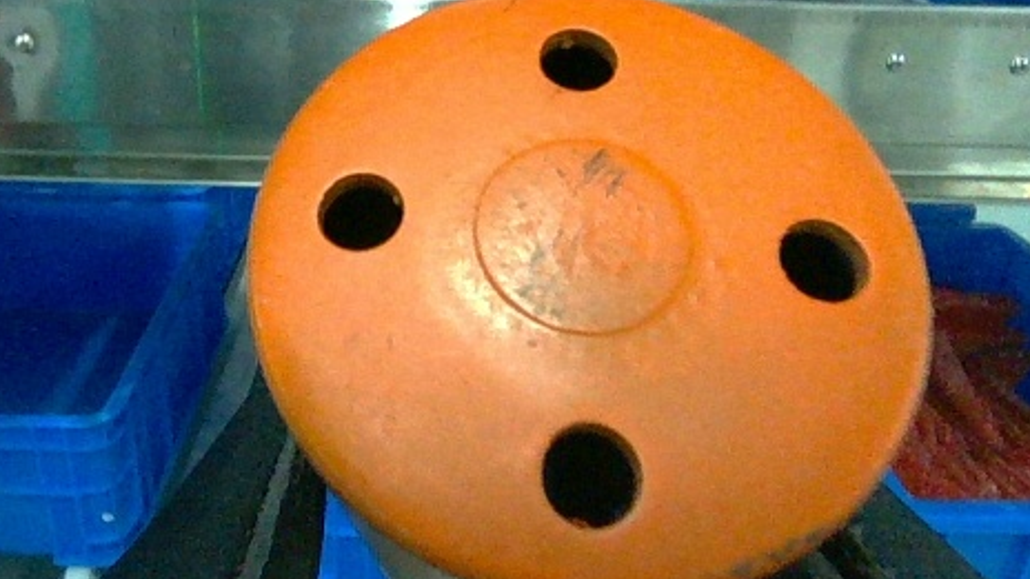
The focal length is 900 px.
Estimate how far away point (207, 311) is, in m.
1.009
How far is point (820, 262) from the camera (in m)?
0.067
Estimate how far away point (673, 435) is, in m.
0.062
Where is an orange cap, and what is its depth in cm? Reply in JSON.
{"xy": [584, 316], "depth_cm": 6.3}
